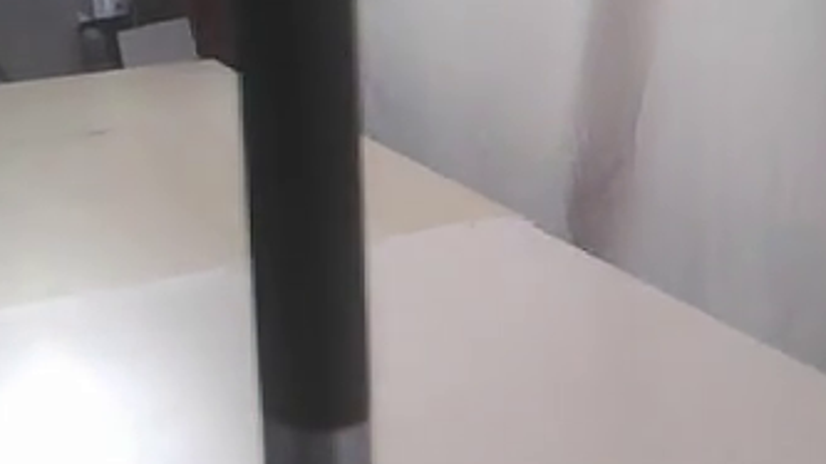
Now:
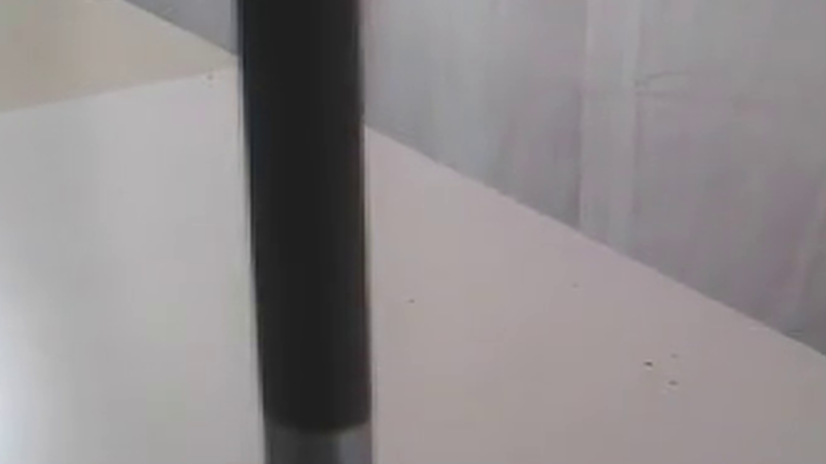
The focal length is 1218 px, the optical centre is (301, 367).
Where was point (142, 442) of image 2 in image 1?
out of view
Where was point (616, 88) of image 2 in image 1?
out of view
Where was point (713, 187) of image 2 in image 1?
out of view
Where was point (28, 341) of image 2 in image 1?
out of view
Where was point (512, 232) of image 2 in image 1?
[809, 405]
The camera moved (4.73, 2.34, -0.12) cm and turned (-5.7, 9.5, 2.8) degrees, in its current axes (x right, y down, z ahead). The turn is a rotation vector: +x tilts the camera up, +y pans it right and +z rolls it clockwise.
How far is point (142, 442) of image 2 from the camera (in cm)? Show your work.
Same point in image 1: out of view, so can't triangulate
Depth by eye ~ 59.8 cm
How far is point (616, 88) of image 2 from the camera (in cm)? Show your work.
Same point in image 1: out of view, so can't triangulate
Depth by eye ~ 86.8 cm
